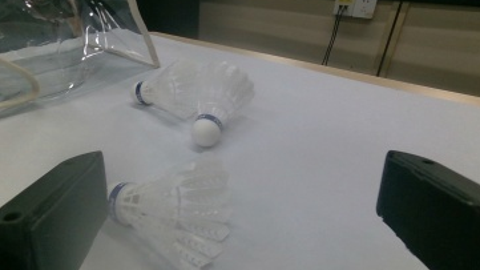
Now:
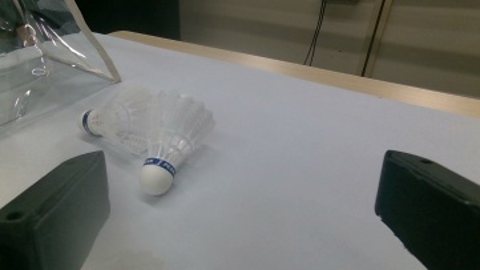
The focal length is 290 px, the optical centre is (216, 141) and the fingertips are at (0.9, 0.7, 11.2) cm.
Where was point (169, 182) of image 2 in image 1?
[217, 136]
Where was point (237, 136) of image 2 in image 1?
[270, 110]
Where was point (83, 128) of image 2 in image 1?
[135, 96]
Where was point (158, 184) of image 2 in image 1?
[209, 135]
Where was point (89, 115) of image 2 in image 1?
[142, 84]
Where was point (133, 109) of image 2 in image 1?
[179, 83]
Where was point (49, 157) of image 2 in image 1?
[106, 119]
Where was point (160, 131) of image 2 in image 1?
[210, 94]
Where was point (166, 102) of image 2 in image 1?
[216, 71]
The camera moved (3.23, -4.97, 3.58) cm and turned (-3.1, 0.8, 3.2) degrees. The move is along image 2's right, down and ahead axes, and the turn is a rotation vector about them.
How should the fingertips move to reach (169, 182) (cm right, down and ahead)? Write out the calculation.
Same point in image 1: (217, 136)
Lens distortion: small
With the camera's turn undone = (217, 136) rotated by (3.1, -0.8, -3.2) degrees = (212, 120)
Disparity in y = 120 - 182 = -62 px
Pixels from centre = 120 - 141 = -21 px
Depth = (focal length * move down - pixels from centre * move ahead) / disparity = (290 * (-4.97) - (-21) * 3.58) / (-62) = (-1441.3 - (-75.18)) / (-62) = -1366.12 / (-62) = 22.0 cm
Right of the camera = (x - centre x) * depth / focal length = (169 - 216) * 22.0 / 290 = -3.6 cm
Down from the camera = (y - centre y) * depth / focal length = (182 - 141) * 22.0 / 290 = 3.1 cm
From the fingertips = (right, down, depth) - fingertips = (-3.6, 3.1, 22.0) - (0.9, 0.7, 11.2) = (-4.5, 2.4, 10.8) cm
Between the fingers? no
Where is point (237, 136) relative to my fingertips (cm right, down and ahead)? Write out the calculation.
Same point in image 1: (270, 110)
Lens distortion: small
With the camera's turn undone = (270, 110) rotated by (3.1, -0.8, -3.2) degrees = (264, 91)
Disparity in y = 91 - 136 = -45 px
Pixels from centre = 91 - 141 = -50 px
Depth = (focal length * move down - pixels from centre * move ahead) / disparity = (290 * (-4.97) - (-50) * 3.58) / (-45) = (-1441.3 - (-179)) / (-45) = -1262.3 / (-45) = 28.1 cm
Right of the camera = (x - centre x) * depth / focal length = (237 - 216) * 28.1 / 290 = 2.0 cm
Down from the camera = (y - centre y) * depth / focal length = (136 - 141) * 28.1 / 290 = -0.5 cm
From the fingertips = (right, down, depth) - fingertips = (2.0, -0.5, 28.1) - (0.9, 0.7, 11.2) = (1.1, -1.2, 16.9) cm
Between the fingers? no
